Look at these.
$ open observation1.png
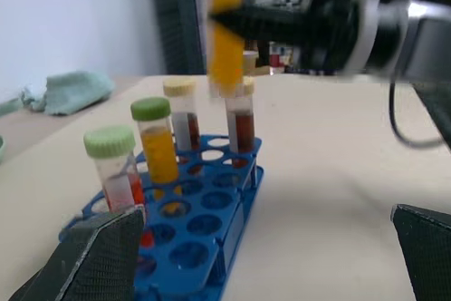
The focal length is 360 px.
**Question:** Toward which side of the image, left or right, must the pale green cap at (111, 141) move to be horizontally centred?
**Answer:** right

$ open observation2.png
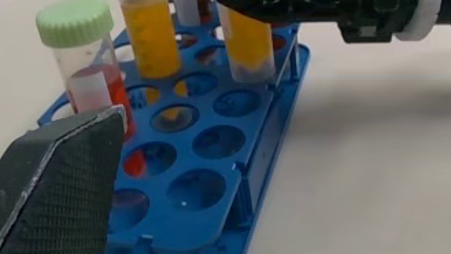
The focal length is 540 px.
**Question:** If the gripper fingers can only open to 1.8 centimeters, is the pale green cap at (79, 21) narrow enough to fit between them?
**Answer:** No.

